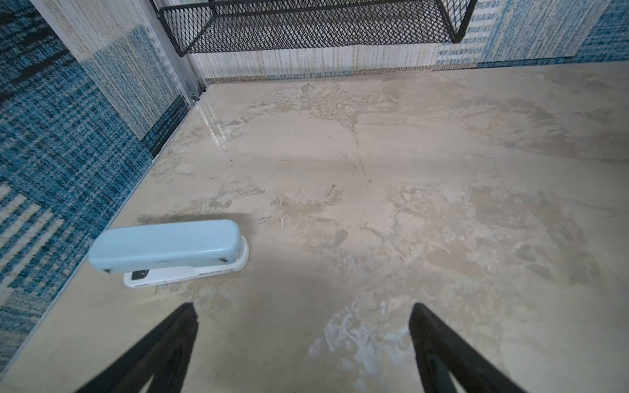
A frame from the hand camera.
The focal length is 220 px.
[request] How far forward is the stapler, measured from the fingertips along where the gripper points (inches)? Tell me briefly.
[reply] About 2.5 inches.
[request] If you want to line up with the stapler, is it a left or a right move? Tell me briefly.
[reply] From what I can see, left.
